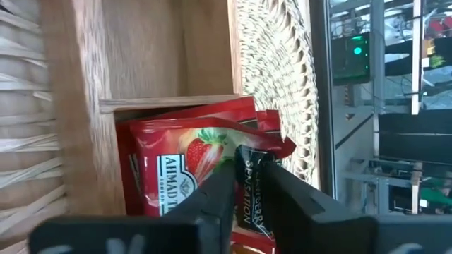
Query: What lateral and vertical jog brings the TCP onto the line toward the red strawberry sachet at (186, 147)?
1) right 27 millimeters; up 15 millimeters
2) left 27 millimeters; up 15 millimeters
Result: 2
Query: What is the distance between the camera and the red strawberry sachet at (186, 147)?
1) 13 millimeters
2) 94 millimeters
3) 25 millimeters
4) 49 millimeters
Result: 2
